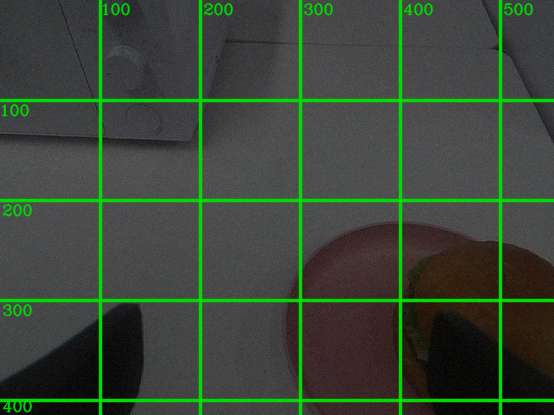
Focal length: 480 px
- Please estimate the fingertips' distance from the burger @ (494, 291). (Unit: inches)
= 8.4
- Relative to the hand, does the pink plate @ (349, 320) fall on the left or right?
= right
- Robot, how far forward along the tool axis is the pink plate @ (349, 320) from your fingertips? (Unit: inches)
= 8.9
